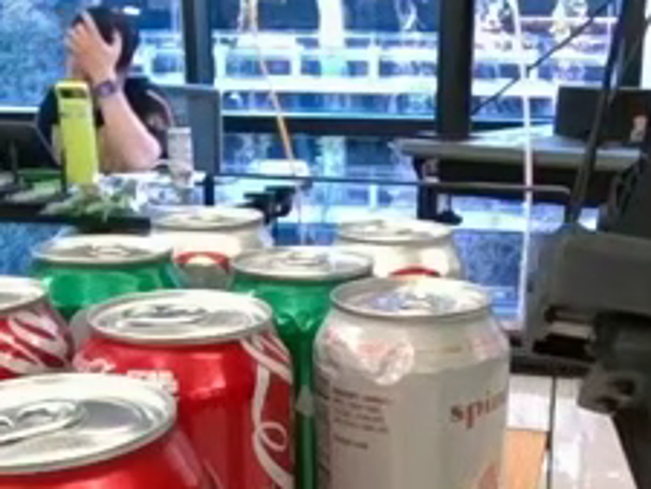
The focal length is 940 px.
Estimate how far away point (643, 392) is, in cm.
20.6
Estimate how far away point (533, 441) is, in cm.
50.4
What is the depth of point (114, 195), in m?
2.415
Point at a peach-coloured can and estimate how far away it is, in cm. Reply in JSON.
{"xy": [412, 464], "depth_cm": 30.7}
